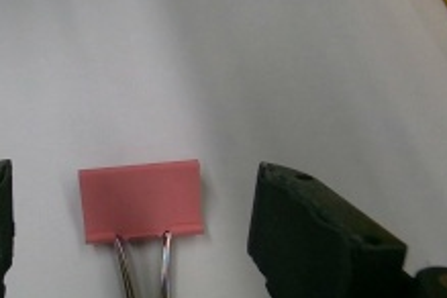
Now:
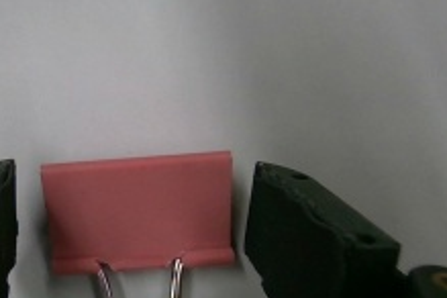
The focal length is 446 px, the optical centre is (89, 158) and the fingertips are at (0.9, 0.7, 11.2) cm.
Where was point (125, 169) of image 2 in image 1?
[131, 170]
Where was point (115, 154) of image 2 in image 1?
[123, 163]
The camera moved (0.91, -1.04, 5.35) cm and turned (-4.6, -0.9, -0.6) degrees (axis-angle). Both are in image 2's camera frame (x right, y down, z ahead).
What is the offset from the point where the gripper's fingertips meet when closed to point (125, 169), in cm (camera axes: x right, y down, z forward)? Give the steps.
Same point in image 1: (131, 170)
Lens distortion: small
Corrected for the turn = (131, 170) rotated by (4.6, 0.9, 0.6) degrees = (138, 135)
Shift in y = 135 - 169 = -34 px
Pixels from centre = 135 - 158 = -23 px
Depth = (focal length × move down - pixels from centre × move ahead) / shift = (446 × (-1.04) - (-23) × 5.35) / (-34) = (-463.84 - (-123.05)) / (-34) = -340.79 / (-34) = 10.0 cm
Right of the camera = (x - centre x) × depth / focal length = (125 - 89) × 10.0 / 446 = 0.8 cm
Down from the camera = (y - centre y) × depth / focal length = (169 - 158) × 10.0 / 446 = 0.2 cm
From the fingertips = (right, down, depth) - fingertips = (0.8, 0.2, 10.0) - (0.9, 0.7, 11.2) = (-0.1, -0.5, -1.2) cm
Between the fingers? yes
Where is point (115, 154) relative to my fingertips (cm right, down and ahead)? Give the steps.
Same point in image 1: (123, 163)
Lens distortion: small
Corrected for the turn = (123, 163) rotated by (4.6, 0.9, 0.6) degrees = (130, 128)
Shift in y = 128 - 154 = -26 px
Pixels from centre = 128 - 158 = -30 px
Depth = (focal length × move down - pixels from centre × move ahead) / shift = (446 × (-1.04) - (-30) × 5.35) / (-26) = (-463.84 - (-160.5)) / (-26) = -303.34 / (-26) = 11.7 cm
Right of the camera = (x - centre x) × depth / focal length = (115 - 89) × 11.7 / 446 = 0.7 cm
Down from the camera = (y - centre y) × depth / focal length = (154 - 158) × 11.7 / 446 = -0.1 cm
From the fingertips = (right, down, depth) - fingertips = (0.7, -0.1, 11.7) - (0.9, 0.7, 11.2) = (-0.2, -0.8, 0.5) cm
Between the fingers? maybe
